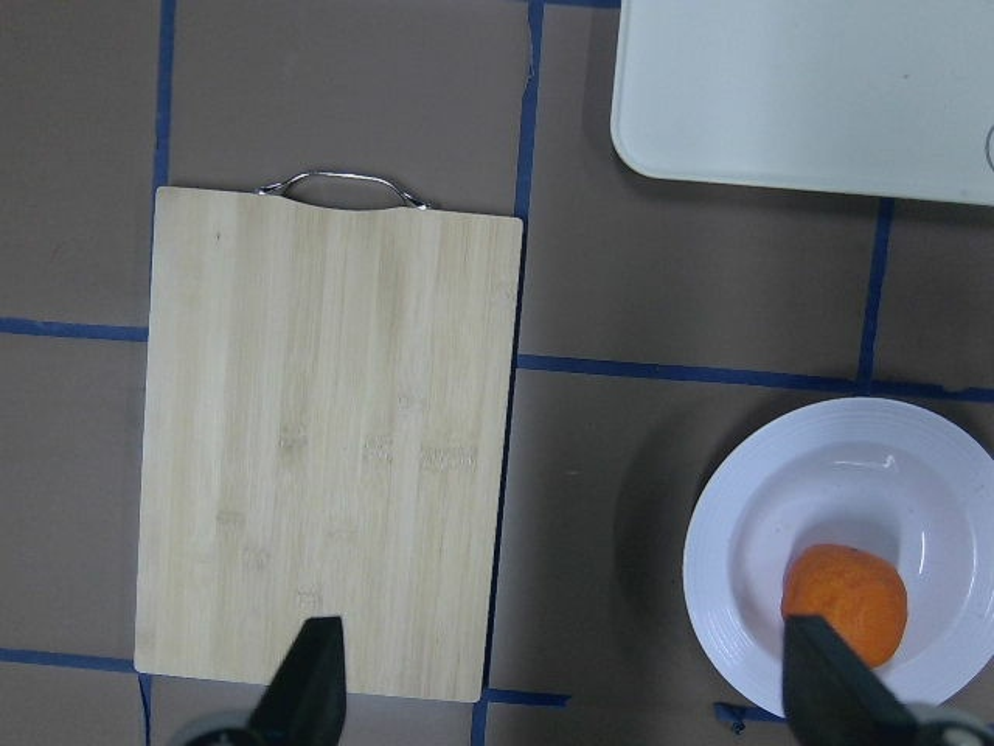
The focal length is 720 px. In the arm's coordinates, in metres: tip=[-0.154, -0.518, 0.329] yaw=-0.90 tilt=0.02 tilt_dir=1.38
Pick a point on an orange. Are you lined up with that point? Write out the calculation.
Orange: at (841, 583)
Going straight down, the gripper lands at: (526, 415)
Gap right in the picture ≈ 0.192 m
Gap up in the picture ≈ -0.097 m
Picture right, in the arm's axes = (cos(yaw), sin(yaw)) = (cos(-0.90), sin(-0.90)) = (0.622, -0.783)
Picture up, in the arm's axes = (-sin(yaw), cos(yaw)) = (0.783, 0.622)
Move = gap right × picture right + gap up × picture up = 0.192 × (0.622, -0.783) + (-0.097) × (0.783, 0.622) = (0.043, -0.211) m
Target = tip + move = (-0.154, -0.518) + (0.043, -0.211) = (-0.111, -0.729) m
Length of the move = √(0.043² + (-0.211)²) = 0.215 m
Lined up (within 0.02 m)? 0.215 ≥ 0.02, so no
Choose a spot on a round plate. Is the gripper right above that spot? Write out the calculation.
Round plate: at (881, 477)
Going straight down, the gripper lands at: (526, 415)
Gap right in the picture ≈ 0.239 m
Gap up in the picture ≈ -0.043 m
Picture right, in the arm's axes = (cos(yaw), sin(yaw)) = (cos(-0.90), sin(-0.90)) = (0.622, -0.783)
Picture up, in the arm's axes = (-sin(yaw), cos(yaw)) = (0.783, 0.622)
Move = gap right × picture right + gap up × picture up = 0.239 × (0.622, -0.783) + (-0.043) × (0.783, 0.622) = (0.115, -0.214) m
Target = tip + move = (-0.154, -0.518) + (0.115, -0.214) = (-0.039, -0.732) m
Length of the move = √(0.115² + (-0.214)²) = 0.243 m
Lined up (within 0.02 m)? 0.243 ≥ 0.02, so no
